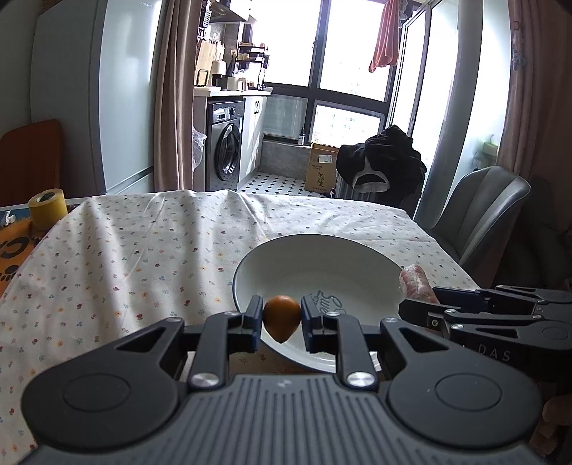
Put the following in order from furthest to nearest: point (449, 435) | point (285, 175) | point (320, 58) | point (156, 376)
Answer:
point (285, 175)
point (320, 58)
point (156, 376)
point (449, 435)

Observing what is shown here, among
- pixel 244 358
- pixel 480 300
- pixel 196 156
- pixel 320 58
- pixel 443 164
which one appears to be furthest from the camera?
pixel 320 58

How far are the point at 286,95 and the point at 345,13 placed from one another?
3.807 feet

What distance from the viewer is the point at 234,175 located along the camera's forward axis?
2.11 metres

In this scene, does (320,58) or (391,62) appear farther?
(320,58)

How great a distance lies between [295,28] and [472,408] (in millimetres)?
3099

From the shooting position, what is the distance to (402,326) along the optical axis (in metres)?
0.09

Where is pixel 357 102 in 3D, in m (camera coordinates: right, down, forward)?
(0.774, -1.403, 2.422)

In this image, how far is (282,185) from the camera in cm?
260.9

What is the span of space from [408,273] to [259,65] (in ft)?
9.20

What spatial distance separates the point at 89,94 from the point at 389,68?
2.60 meters

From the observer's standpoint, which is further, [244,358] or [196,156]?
[196,156]

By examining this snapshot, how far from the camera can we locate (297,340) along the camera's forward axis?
24.3 centimetres

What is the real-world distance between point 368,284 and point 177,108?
114.9 centimetres

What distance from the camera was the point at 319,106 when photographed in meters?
2.57

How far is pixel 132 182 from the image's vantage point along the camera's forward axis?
978 mm

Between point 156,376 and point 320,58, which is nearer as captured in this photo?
point 156,376

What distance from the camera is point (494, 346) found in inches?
3.86

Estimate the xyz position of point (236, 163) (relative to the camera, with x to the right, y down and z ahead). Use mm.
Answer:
(-382, -613, 2092)

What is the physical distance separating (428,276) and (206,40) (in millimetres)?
1715

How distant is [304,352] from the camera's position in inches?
9.06

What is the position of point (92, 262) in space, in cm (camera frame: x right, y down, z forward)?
(-25.5, 3.2, 28.8)

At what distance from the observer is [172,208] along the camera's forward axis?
451 millimetres
